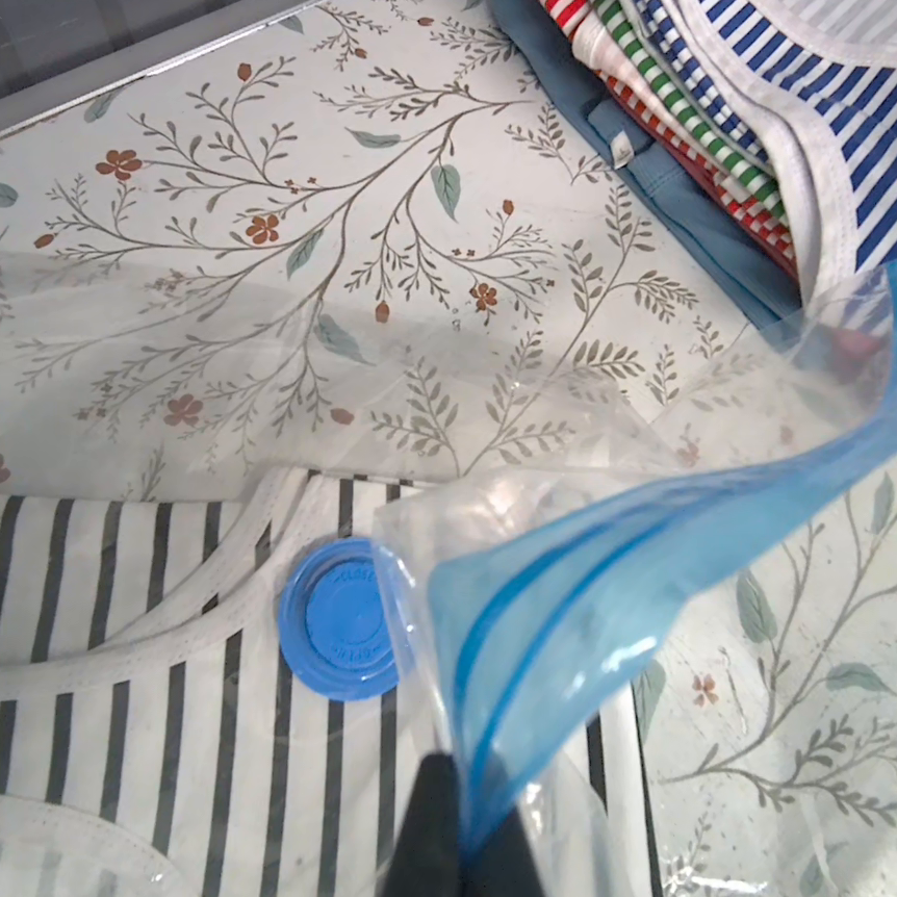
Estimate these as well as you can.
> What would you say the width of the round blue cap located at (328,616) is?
3.6 centimeters
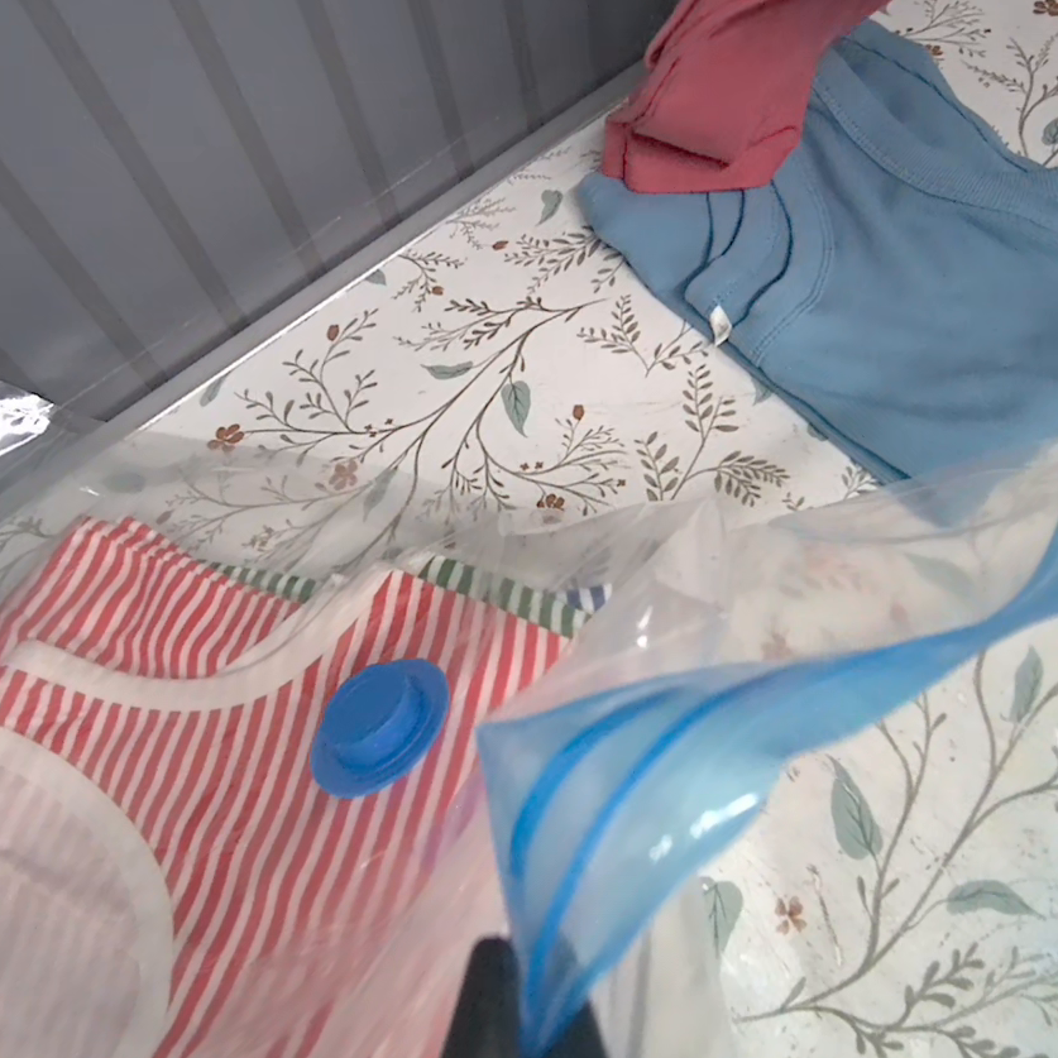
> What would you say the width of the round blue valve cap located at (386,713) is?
3.8 centimeters
